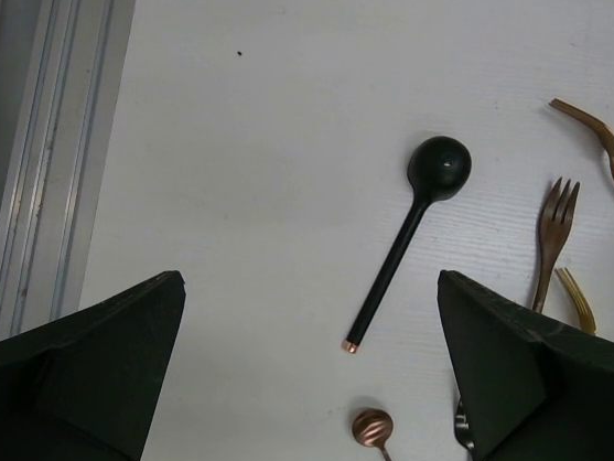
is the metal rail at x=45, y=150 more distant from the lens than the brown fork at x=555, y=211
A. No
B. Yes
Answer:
B
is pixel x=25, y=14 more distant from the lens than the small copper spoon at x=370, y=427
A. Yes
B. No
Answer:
A
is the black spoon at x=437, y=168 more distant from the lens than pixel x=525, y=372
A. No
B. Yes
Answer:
B
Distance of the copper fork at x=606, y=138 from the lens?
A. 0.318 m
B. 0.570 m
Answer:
A
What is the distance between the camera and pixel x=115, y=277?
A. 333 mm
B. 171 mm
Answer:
A
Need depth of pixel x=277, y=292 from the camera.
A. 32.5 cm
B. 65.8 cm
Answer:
A
